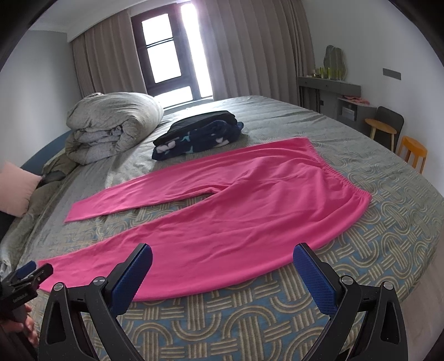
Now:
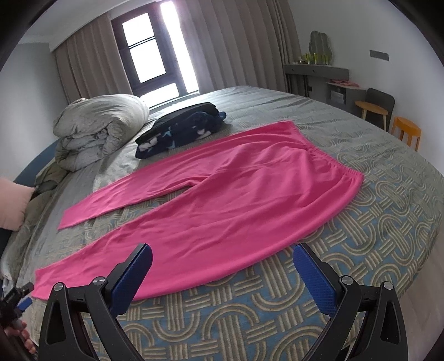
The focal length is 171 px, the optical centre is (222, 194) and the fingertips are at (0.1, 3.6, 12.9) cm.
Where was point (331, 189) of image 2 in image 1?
[341, 207]
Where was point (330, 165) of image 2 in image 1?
[342, 184]
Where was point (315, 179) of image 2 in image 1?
[328, 197]
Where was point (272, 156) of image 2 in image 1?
[288, 171]
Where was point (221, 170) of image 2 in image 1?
[242, 180]
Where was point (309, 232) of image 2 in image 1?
[322, 245]
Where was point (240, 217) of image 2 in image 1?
[259, 227]
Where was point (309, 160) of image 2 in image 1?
[323, 178]
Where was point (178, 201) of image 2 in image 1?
[199, 207]
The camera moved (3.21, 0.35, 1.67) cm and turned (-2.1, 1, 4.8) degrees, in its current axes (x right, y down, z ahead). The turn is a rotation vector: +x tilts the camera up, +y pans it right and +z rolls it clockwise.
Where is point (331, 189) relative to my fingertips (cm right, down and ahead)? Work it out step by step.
Same point in image 1: (341, 207)
Lens distortion: too large to triangulate
Depth by eye ≈ 23.1 cm
Right of the camera ≈ 17.2 cm
Down from the camera ≈ -0.7 cm
Offset = (right, down, depth) - fingertips = (17.2, -0.7, 23.1) - (0.1, 3.6, 12.9) = (17.1, -4.3, 10.2) cm
Between the fingers? no
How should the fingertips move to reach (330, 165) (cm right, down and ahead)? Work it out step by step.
Same point in image 1: (342, 184)
Lens distortion: too large to triangulate
Depth by eye ≈ 26.8 cm
Right of the camera ≈ 20.0 cm
Down from the camera ≈ -5.3 cm
Offset = (right, down, depth) - fingertips = (20.0, -5.3, 26.8) - (0.1, 3.6, 12.9) = (19.9, -8.9, 13.9) cm
Between the fingers? no
